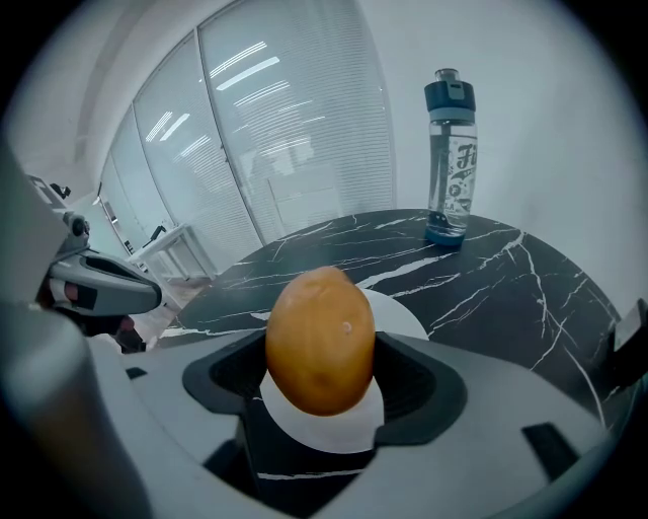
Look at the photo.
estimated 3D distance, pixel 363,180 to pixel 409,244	79.4 cm
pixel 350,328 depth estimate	7.0 cm
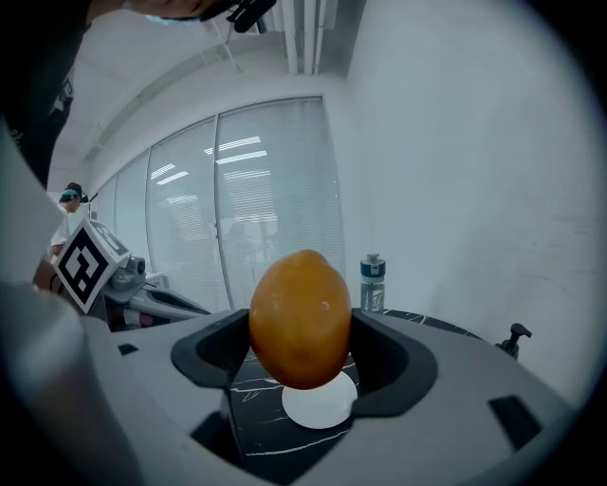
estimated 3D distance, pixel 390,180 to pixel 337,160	50.3 cm
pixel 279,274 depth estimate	8.2 cm
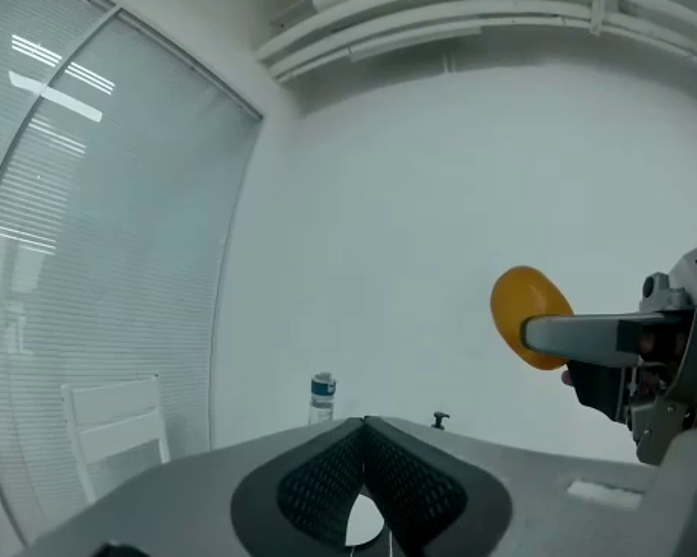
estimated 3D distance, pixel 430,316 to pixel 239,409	126.8 cm
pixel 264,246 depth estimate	142.6 cm
